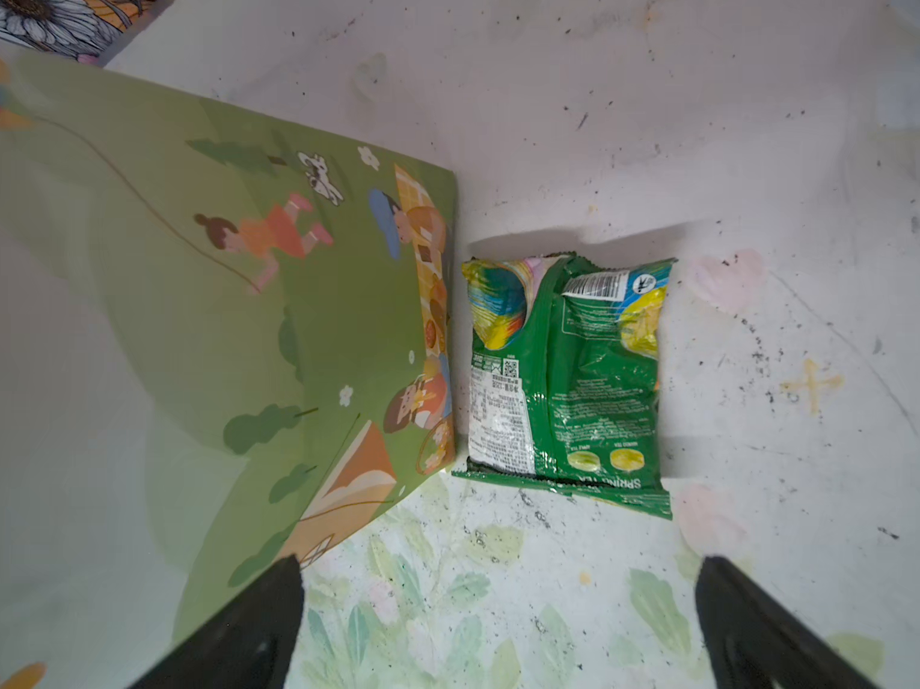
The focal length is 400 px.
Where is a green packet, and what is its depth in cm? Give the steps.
Location: (564, 380)
Endpoints: (470, 380), (658, 385)
Size in the image = sqrt((658 - 470)^2 + (385 - 380)^2) = 188 px
Actual size: about 11.4 cm
Depth = focal length * actual size / size in the image = 400 * 11.4 / 188 = 24.3 cm
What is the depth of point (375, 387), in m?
0.19
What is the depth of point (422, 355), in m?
0.23
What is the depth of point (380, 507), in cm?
22.6
